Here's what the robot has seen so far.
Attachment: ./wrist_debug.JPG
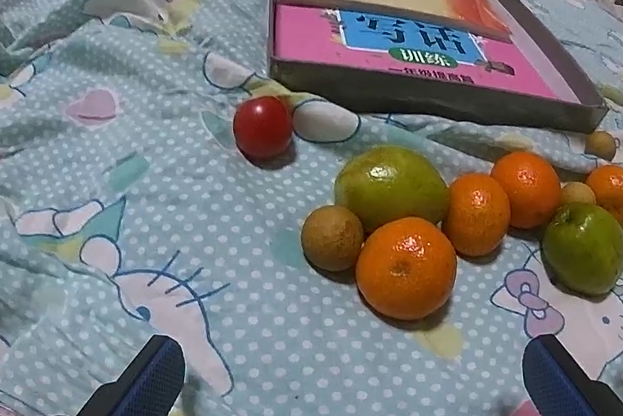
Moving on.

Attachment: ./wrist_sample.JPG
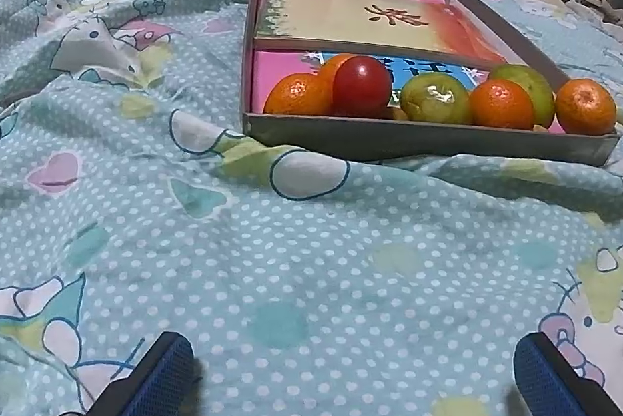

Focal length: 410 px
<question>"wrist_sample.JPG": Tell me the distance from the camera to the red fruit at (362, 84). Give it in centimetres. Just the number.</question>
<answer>17.9</answer>
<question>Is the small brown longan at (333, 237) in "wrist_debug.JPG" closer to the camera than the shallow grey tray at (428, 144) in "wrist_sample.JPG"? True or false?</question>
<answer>true</answer>
